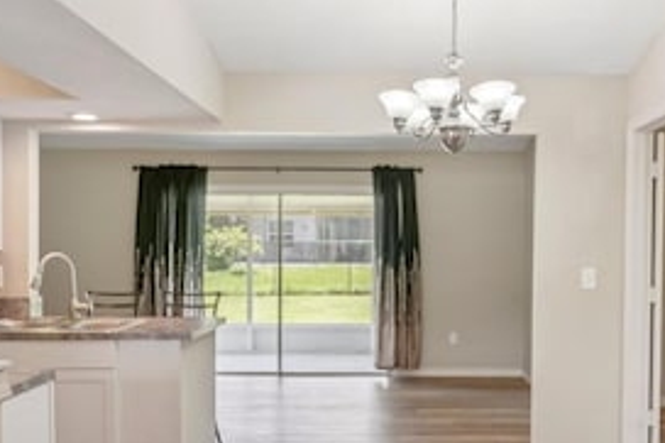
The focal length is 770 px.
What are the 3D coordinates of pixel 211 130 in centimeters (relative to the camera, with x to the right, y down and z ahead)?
(-73, -55, 496)

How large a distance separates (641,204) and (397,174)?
3763mm

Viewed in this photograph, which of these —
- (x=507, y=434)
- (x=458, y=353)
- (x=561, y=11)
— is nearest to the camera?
(x=561, y=11)

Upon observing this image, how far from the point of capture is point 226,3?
411 cm

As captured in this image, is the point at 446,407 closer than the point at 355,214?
Yes

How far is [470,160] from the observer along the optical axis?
26.5 feet

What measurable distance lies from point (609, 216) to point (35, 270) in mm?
3540

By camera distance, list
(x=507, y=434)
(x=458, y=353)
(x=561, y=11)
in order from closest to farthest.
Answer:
(x=561, y=11) < (x=507, y=434) < (x=458, y=353)

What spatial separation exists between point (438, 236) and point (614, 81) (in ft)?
12.1

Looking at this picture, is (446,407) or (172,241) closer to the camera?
(446,407)

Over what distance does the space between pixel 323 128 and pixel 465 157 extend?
3.54 metres

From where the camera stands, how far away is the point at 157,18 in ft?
11.8

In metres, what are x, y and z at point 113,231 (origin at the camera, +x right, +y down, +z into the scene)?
(-2.25, 0.12, 8.39)

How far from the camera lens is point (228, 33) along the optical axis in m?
4.41

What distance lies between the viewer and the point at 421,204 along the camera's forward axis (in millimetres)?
8162

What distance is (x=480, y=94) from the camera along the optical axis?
3320mm

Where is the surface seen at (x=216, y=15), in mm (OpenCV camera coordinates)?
(-592, -1073, 4229)

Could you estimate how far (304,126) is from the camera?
487cm

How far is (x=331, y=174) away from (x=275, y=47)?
12.3ft

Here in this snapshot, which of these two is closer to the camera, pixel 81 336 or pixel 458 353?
pixel 81 336

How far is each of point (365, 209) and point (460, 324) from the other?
160 cm

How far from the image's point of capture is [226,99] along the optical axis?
4.93 m

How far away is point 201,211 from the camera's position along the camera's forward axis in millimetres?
8262
